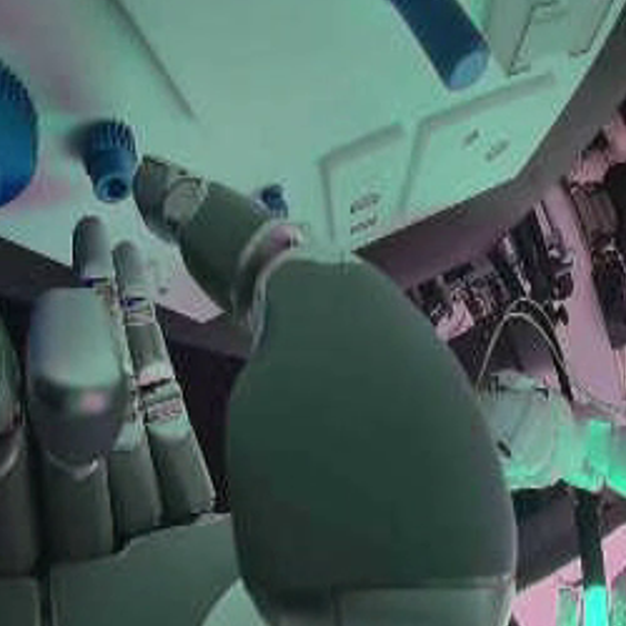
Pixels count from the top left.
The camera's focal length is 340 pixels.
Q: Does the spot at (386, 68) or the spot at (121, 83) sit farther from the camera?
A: the spot at (386, 68)
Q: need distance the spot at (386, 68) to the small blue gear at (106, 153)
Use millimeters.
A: 124 mm
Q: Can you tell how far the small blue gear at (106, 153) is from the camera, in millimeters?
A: 101 mm
